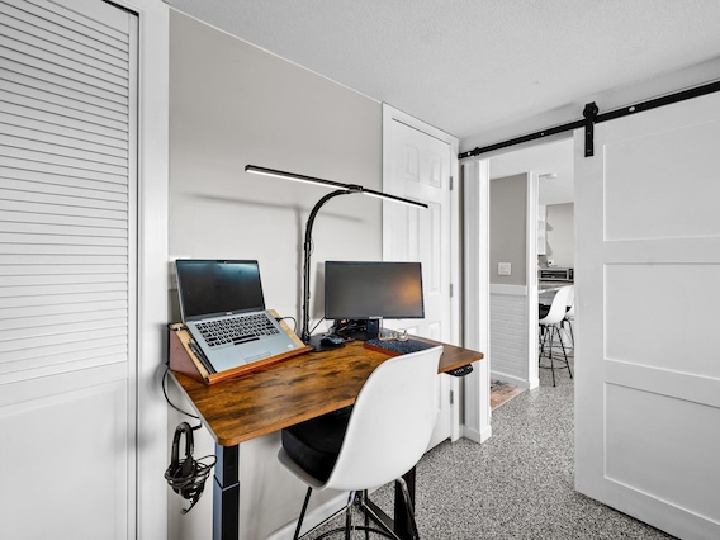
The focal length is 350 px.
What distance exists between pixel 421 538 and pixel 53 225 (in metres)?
2.02

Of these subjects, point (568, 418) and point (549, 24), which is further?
point (568, 418)

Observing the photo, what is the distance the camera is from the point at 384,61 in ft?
5.48

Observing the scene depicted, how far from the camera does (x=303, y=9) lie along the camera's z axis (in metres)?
1.33

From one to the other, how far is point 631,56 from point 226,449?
2.31m

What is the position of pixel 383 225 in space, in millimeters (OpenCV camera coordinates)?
(143, -277, 2129)

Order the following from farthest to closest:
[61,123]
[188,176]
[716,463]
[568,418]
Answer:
[568,418] → [716,463] → [188,176] → [61,123]

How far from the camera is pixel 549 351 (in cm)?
476

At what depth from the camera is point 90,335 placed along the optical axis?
1161mm

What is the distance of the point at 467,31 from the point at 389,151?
2.64 feet

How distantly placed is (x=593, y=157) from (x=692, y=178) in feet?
1.47

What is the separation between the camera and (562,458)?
2.39 metres

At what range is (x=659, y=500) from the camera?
178 cm

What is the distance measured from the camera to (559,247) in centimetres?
624

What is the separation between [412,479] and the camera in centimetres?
151

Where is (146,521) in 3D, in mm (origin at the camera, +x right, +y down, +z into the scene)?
(-771, 908, 1236)

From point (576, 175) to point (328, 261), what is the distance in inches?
61.1

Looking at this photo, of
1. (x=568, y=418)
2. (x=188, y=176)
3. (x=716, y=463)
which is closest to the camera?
(x=188, y=176)

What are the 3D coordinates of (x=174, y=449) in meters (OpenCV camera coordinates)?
(-0.61, 0.59, 1.12)

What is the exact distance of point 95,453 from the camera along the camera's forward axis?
1163mm

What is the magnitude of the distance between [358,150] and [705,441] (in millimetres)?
2258

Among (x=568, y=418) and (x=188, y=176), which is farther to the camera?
(x=568, y=418)

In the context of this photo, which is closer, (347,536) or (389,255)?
(347,536)
